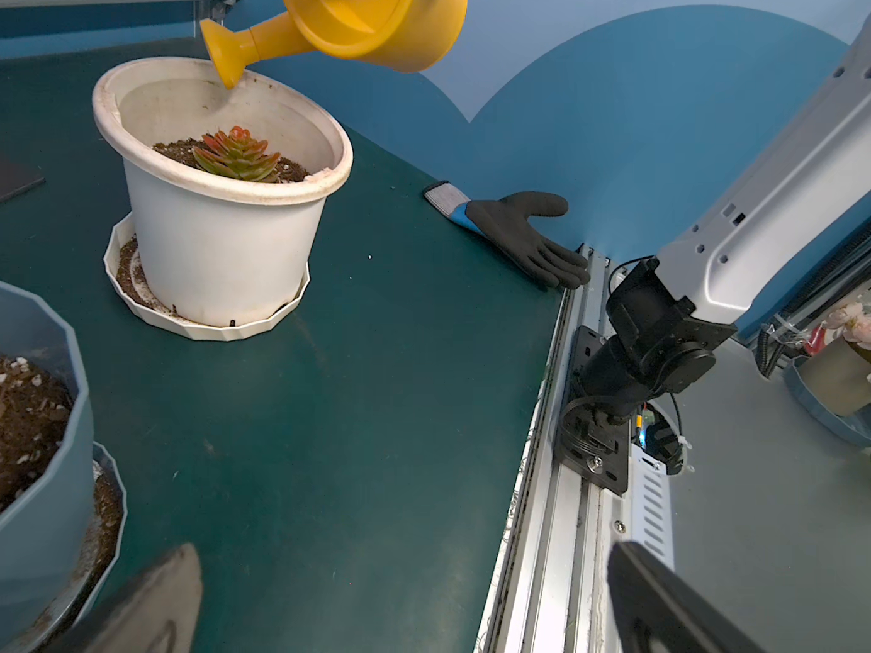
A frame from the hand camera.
> Is the white pot at (x=227, y=247) to your left, gripper-wise?
[A] No [B] Yes
[B] Yes
> Estimate the straight-line distance from the gripper tips to the blue-grey pot at (x=23, y=424).
[A] 28.4 cm [B] 18.2 cm
[B] 18.2 cm
> What about the red-green succulent at (x=236, y=155), within 23 cm of the jaw tips?
[A] Yes [B] No
[B] No
> how far ahead along the gripper direction is the white pot at (x=227, y=247)
[A] 4.5 cm [B] 9.7 cm [C] 20.8 cm [D] 2.1 cm
[C] 20.8 cm
